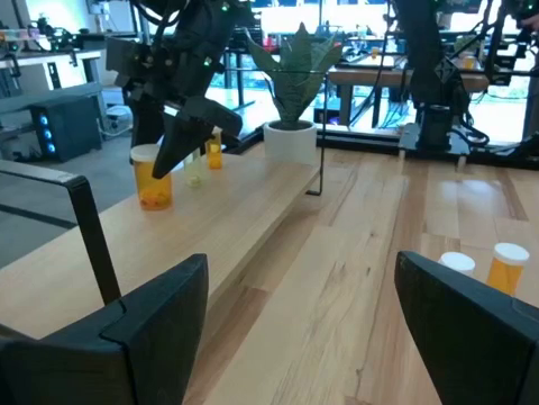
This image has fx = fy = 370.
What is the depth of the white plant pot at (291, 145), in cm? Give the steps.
Actual size ≈ 8.9 cm
Edge pixels: (265, 144), (316, 144)
Apparent size = 316 − 265 = 51 px
Depth = focal length × actual size / apparent size = 370 × 8.9 / 51 = 64.6 cm
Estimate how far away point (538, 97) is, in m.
1.92
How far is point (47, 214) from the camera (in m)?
2.28
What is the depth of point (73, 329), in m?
0.06
